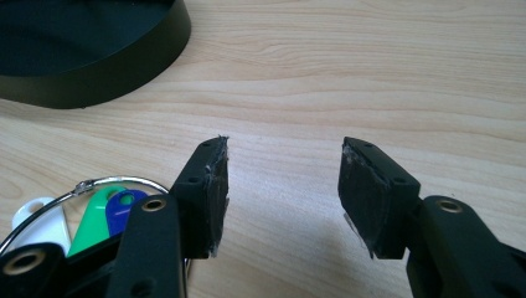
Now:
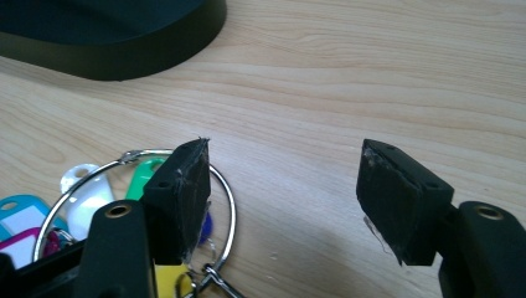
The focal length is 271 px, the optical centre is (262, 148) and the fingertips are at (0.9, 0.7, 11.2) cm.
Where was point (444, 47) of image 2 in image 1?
[409, 47]
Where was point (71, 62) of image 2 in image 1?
[36, 92]
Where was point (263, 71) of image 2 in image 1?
[225, 86]
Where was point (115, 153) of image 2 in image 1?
[73, 183]
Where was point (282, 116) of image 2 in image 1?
[242, 131]
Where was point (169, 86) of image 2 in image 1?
[131, 109]
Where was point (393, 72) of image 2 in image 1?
[357, 77]
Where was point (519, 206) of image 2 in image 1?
[486, 210]
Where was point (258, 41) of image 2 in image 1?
[221, 56]
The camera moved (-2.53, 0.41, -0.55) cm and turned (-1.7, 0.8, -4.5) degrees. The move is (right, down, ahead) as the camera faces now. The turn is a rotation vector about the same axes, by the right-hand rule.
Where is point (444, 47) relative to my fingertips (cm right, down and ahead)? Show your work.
In image 1: (409, 47)
Lens distortion: small
With the camera's turn undone = (409, 47) rotated by (1.7, -0.8, 4.5) degrees = (413, 50)
Shift in x = 413 - 444 = -31 px
Pixels from centre = 413 - 262 = 151 px
Depth = (focal length * move right - pixels from centre * move ahead) / shift = (271 * (-2.53) - 151 * (-0.55)) / (-31) = (-685.63 - (-83.05)) / (-31) = -602.58 / (-31) = 19.4 cm
Right of the camera ≈ 13.2 cm
Down from the camera ≈ -7.4 cm
Offset = (right, down, depth) - fingertips = (13.2, -7.4, 19.4) - (0.9, 0.7, 11.2) = (12.3, -8.1, 8.2) cm
Between the fingers? no
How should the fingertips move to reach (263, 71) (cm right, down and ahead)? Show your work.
In image 1: (225, 86)
Lens distortion: small
With the camera's turn undone = (225, 86) rotated by (1.7, -0.8, 4.5) degrees = (226, 74)
Shift in x = 226 - 263 = -37 px
Pixels from centre = 226 - 262 = -36 px
Depth = (focal length * move right - pixels from centre * move ahead) / shift = (271 * (-2.53) - (-36) * (-0.55)) / (-37) = (-685.63 - 19.8) / (-37) = -705.43 / (-37) = 19.1 cm
Right of the camera = (x - centre x) * depth / focal length = (263 - 262) * 19.1 / 271 = 0.1 cm
Down from the camera = (y - centre y) * depth / focal length = (71 - 148) * 19.1 / 271 = -5.4 cm
Offset = (right, down, depth) - fingertips = (0.1, -5.4, 19.1) - (0.9, 0.7, 11.2) = (-0.8, -6.1, 7.9) cm
Between the fingers? no
